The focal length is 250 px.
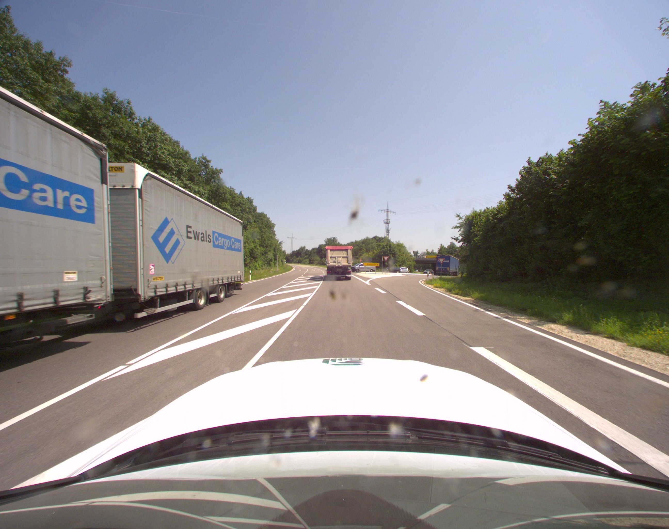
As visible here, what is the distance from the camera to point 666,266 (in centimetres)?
838

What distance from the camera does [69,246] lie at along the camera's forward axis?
4300 millimetres

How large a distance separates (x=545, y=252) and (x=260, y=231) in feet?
149

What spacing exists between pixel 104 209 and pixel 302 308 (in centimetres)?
580

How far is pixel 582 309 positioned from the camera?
717 cm

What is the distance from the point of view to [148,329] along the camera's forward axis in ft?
20.4

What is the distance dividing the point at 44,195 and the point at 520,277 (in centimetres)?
2063

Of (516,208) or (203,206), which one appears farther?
(516,208)

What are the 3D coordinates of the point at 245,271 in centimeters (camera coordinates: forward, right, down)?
(1397, -524, 49)

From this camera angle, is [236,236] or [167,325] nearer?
[167,325]

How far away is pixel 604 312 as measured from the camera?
22.1 ft

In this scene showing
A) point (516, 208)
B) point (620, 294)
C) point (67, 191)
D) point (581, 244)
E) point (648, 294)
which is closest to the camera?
point (67, 191)

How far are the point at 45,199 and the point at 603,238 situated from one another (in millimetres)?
15785

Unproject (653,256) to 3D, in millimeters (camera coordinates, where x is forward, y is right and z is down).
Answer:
(8488, 10664, -229)

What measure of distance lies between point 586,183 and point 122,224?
15.9m

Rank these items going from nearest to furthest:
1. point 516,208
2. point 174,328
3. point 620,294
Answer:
point 174,328
point 620,294
point 516,208

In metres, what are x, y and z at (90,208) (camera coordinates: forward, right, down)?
(4.72, -4.69, -1.01)

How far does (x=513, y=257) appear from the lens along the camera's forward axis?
16.1m

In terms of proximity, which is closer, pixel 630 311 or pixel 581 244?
pixel 630 311

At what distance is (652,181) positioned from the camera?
24.4 feet

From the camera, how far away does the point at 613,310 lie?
6726mm

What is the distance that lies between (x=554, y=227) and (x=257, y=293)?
1532 cm

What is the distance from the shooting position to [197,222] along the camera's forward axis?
8.73 metres
